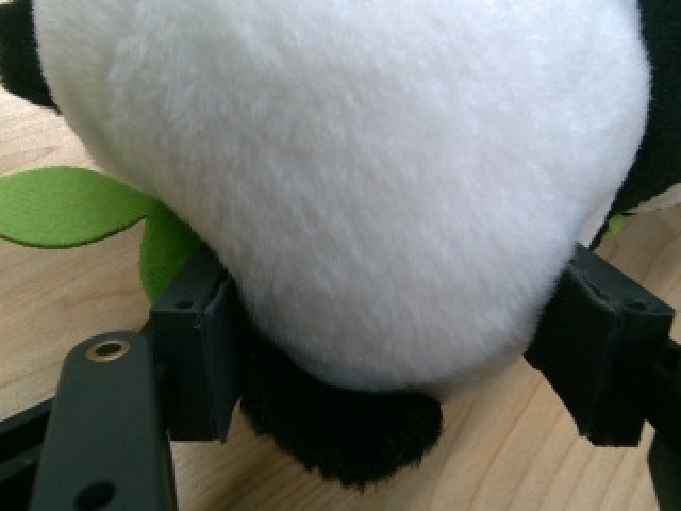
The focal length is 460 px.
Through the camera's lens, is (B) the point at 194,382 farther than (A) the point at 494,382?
No

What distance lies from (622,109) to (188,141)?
0.220ft

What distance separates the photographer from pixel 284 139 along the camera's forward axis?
0.065m

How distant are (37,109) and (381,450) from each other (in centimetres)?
16.9

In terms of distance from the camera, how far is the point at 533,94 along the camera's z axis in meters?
0.067

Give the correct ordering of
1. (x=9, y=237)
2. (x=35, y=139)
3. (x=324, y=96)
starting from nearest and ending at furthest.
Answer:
1. (x=324, y=96)
2. (x=9, y=237)
3. (x=35, y=139)

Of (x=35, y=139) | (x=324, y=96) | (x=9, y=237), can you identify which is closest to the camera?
(x=324, y=96)

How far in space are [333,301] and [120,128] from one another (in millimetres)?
46

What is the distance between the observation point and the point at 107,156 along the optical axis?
0.286 ft

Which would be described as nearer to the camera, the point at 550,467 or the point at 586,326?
the point at 586,326

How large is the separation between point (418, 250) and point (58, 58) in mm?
68

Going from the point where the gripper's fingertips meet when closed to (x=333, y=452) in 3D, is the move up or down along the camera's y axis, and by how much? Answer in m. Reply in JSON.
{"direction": "down", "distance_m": 0.032}

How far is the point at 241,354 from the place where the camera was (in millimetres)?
85

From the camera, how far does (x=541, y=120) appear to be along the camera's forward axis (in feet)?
0.222

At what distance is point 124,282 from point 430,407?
9.5 centimetres

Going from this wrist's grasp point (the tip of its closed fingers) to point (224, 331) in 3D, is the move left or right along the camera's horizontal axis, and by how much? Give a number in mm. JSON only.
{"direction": "left", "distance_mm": 28}

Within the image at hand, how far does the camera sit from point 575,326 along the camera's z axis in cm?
7.3

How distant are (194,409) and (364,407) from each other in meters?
0.029

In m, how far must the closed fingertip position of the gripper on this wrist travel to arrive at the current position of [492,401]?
0.065

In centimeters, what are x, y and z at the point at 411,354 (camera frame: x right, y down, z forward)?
(1.2, 1.6, 7.5)

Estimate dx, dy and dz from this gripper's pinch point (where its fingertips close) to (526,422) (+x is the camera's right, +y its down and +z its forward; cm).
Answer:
(4.8, 4.9, 2.9)

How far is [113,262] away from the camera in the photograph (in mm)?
132

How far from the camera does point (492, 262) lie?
71 millimetres

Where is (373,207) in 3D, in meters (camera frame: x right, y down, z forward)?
(0.005, -0.007, 0.067)

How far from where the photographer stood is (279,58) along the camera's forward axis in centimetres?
6.2

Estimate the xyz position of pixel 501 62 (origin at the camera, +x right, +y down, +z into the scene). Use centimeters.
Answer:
(2.3, -2.7, 6.5)

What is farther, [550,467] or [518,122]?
[550,467]
